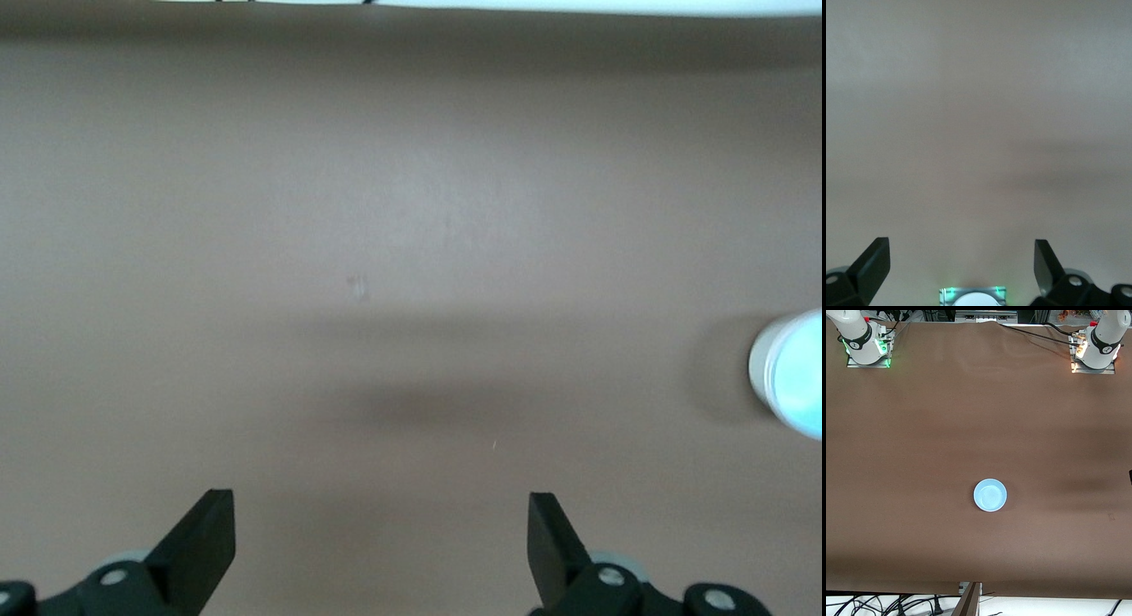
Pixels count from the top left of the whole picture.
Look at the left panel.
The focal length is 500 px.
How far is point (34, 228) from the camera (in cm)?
52.8
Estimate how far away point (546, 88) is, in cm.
49.1
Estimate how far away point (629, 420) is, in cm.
52.8
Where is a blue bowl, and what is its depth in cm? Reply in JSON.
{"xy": [794, 375], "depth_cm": 47.0}
